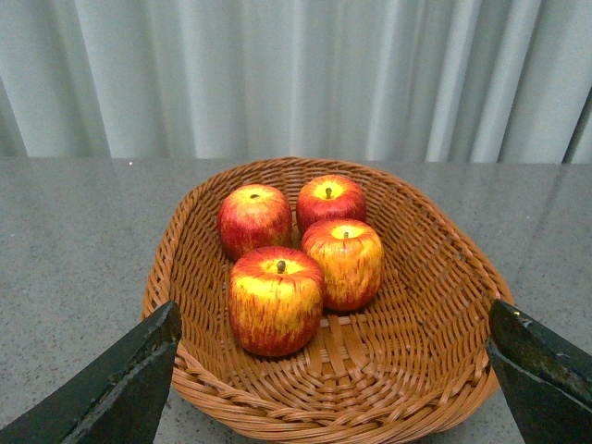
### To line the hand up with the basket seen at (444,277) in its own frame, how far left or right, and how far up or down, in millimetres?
108 mm to the right / 109 mm down

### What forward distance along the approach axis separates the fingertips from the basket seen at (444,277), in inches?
6.0 in

